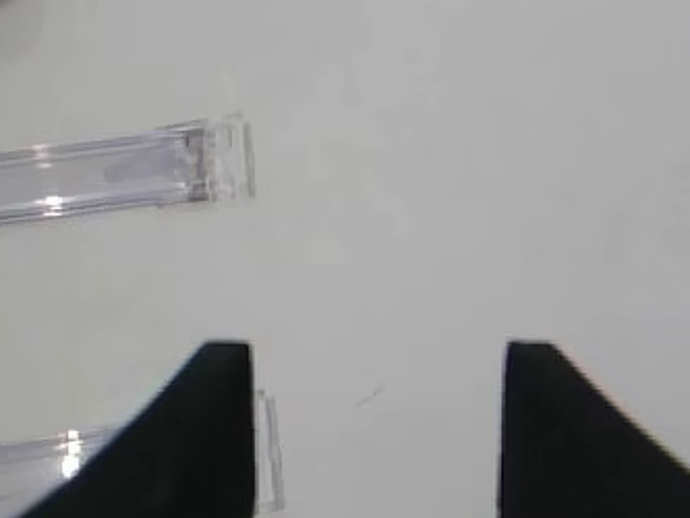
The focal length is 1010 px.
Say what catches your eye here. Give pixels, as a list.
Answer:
- clear holder (85,173)

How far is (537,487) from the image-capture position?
102 millimetres

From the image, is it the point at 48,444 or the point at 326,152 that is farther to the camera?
the point at 326,152

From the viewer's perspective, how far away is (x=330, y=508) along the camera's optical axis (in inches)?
13.06

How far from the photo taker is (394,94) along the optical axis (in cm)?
42.4

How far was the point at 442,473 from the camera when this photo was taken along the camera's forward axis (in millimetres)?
336

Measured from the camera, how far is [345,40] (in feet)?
1.451

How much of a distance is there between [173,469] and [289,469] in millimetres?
256

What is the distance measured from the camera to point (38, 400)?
0.358m

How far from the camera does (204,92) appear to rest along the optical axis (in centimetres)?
42.9

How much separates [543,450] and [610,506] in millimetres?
16

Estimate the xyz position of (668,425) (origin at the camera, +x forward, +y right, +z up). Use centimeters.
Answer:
(34.0, 10.8, -5.6)

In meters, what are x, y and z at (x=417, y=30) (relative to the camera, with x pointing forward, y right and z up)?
(0.443, 0.032, 0.102)

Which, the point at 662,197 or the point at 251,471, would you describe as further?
the point at 662,197

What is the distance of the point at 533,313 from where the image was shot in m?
0.365

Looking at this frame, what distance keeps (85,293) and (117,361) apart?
32 mm

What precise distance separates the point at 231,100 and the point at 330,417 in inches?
5.93

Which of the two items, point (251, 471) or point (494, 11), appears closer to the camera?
point (251, 471)
